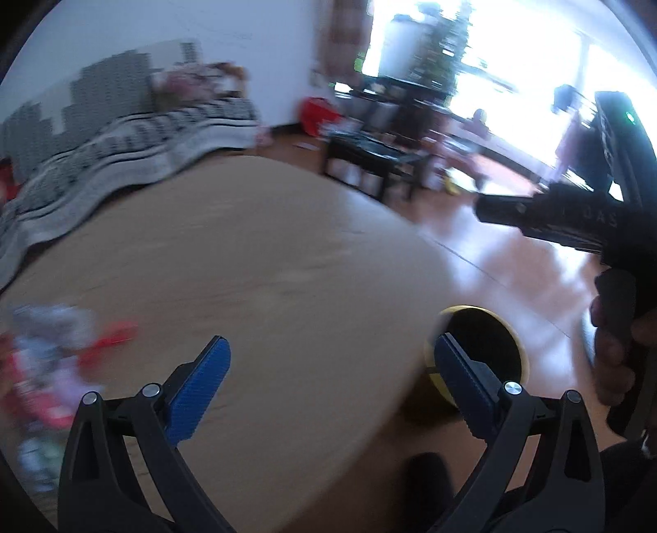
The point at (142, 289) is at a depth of 23 cm.
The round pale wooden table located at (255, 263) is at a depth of 28 cm.
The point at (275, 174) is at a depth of 44 cm.
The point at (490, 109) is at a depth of 214 cm.
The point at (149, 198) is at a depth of 36 cm.
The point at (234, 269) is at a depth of 27 cm.
